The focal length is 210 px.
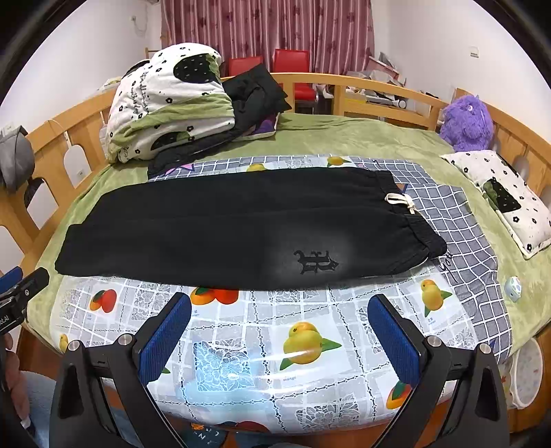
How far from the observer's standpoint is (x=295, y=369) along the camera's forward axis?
24.1cm

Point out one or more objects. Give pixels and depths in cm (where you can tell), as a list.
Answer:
- dark logo (315, 262): 35.1 cm
- grey checked cloth (458, 221): 42.0 cm
- purple plush toy (465, 121)
- white drawstring (401, 202): 43.6 cm

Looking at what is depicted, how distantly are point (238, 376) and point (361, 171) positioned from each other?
55.0 cm

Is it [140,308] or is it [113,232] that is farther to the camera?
[113,232]

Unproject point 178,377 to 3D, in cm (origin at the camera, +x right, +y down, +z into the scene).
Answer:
(-14.3, 20.1, 22.5)

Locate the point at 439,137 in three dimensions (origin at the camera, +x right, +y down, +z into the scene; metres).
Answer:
(0.978, -0.597, 0.927)

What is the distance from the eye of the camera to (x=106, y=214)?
18.52 inches

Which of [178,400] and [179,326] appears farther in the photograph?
[178,400]

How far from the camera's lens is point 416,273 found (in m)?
0.34

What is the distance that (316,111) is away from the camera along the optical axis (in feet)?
5.37

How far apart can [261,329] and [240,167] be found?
0.47m

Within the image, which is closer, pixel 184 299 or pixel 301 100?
pixel 184 299

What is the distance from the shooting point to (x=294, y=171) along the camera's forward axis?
0.55 metres

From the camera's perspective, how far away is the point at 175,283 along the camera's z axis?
33.6 centimetres

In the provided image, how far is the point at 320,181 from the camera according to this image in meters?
0.52

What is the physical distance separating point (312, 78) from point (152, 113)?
2.552 feet

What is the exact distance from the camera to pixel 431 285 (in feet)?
1.01

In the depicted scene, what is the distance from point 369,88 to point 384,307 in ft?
3.95
